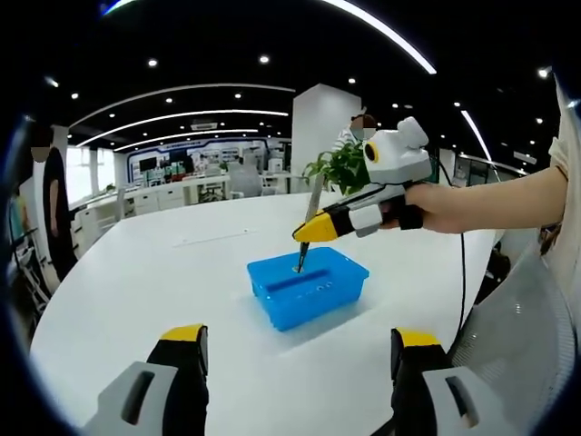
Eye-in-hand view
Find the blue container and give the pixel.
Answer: x=300, y=308
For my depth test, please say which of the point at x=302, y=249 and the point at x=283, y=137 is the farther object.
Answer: The point at x=283, y=137.
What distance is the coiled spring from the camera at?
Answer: Not in view.
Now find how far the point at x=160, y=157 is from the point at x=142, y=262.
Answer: ~536.3 cm.
